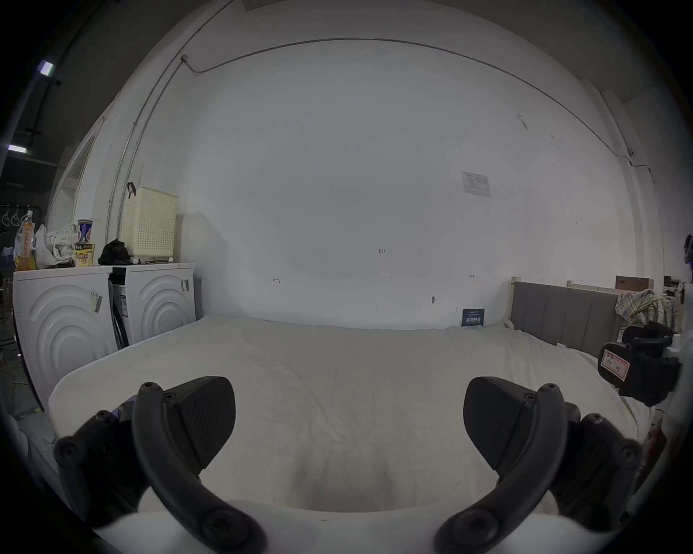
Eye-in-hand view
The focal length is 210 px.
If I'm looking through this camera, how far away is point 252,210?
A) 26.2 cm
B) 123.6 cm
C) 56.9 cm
B
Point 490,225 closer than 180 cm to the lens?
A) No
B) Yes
B
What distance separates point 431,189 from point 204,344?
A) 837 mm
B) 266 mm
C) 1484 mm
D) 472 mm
C
